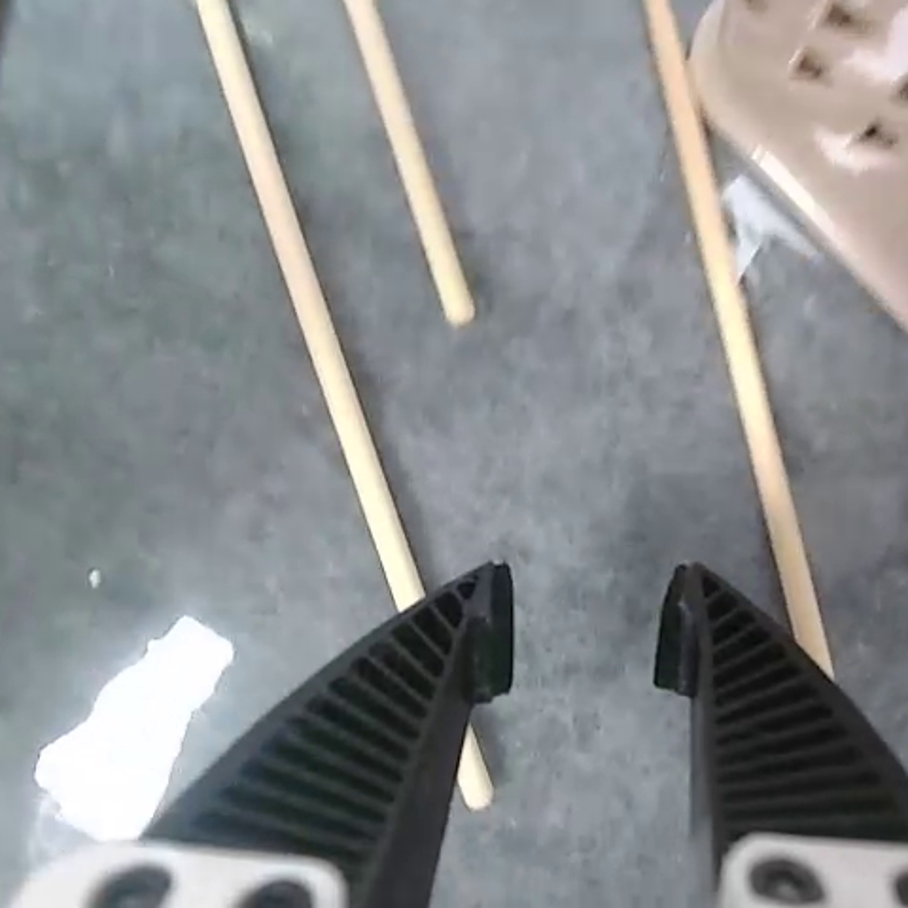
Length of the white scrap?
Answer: 0.047 metres
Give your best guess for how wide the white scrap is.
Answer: 0.020 metres
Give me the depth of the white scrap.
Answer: 0.169 metres
